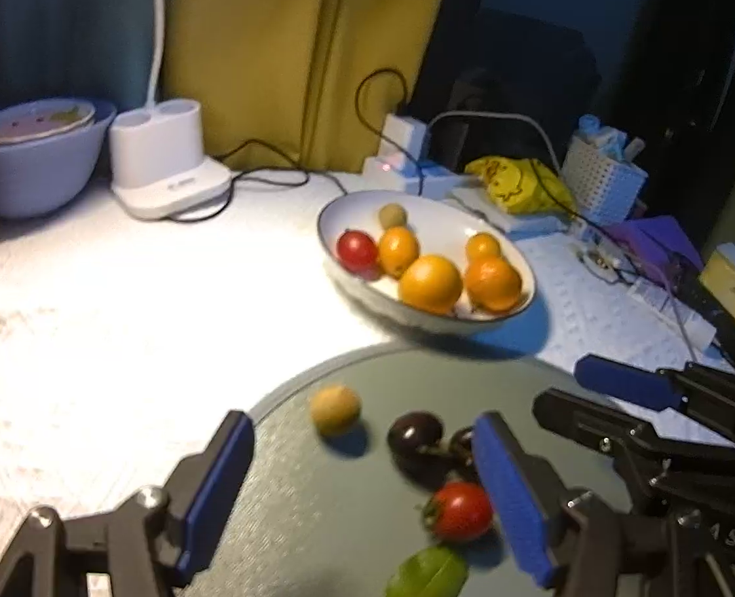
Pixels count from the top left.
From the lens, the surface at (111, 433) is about 154 millimeters away.
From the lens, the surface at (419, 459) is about 170 millimeters away.
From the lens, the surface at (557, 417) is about 150 millimeters away.
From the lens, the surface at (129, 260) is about 252 millimeters away.
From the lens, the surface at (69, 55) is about 261 millimeters away.
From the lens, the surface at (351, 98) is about 398 millimeters away.
